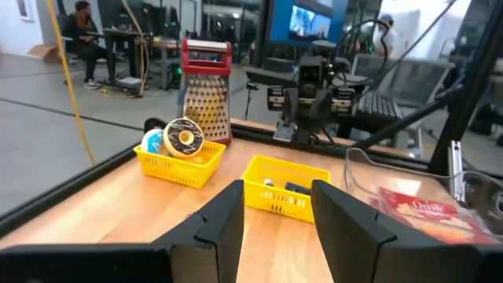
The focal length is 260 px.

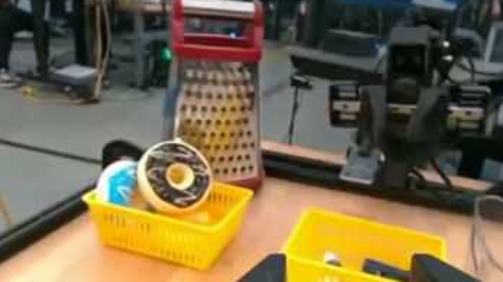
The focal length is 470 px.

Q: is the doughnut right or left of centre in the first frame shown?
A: Left.
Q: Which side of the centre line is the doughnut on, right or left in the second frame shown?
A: Left.
